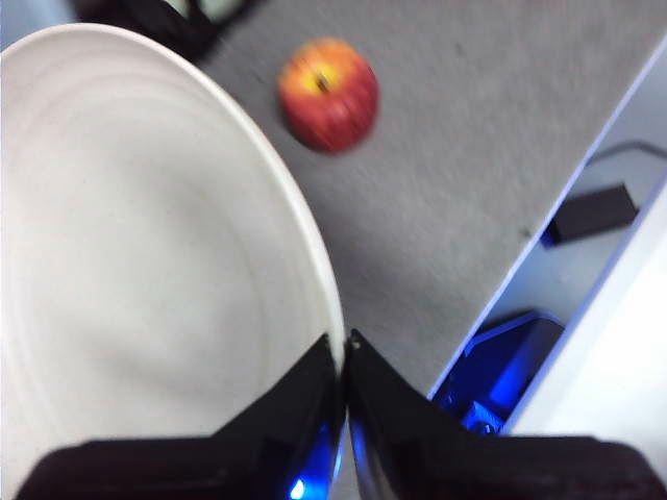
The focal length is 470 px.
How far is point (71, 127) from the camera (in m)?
0.17
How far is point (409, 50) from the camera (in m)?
0.40
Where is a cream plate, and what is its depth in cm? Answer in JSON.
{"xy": [146, 271], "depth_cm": 18.5}
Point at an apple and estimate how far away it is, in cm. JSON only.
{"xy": [328, 95], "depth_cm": 34.2}
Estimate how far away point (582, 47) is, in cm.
38.1
